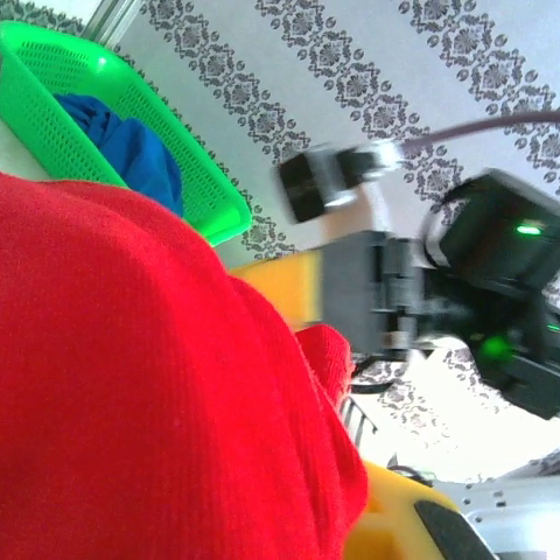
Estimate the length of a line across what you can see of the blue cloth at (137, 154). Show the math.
Physical size ≈ 21.0 cm
Opposite edges: (88, 95), (182, 208)
Size in the image = √((182 − 88)² + (208 − 95)²) = 147 px
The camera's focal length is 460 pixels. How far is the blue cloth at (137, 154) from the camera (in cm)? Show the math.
Depth = focal length × physical size ÷ size in the image = 460 × 21.0 ÷ 147 = 65.7 cm
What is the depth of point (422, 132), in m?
0.64
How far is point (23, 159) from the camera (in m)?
0.58
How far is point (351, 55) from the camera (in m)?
0.64
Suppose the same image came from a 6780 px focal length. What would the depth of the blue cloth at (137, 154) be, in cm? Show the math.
Depth = focal length × physical size ÷ size in the image = 6780 × 21.0 ÷ 147 = 968.6 cm
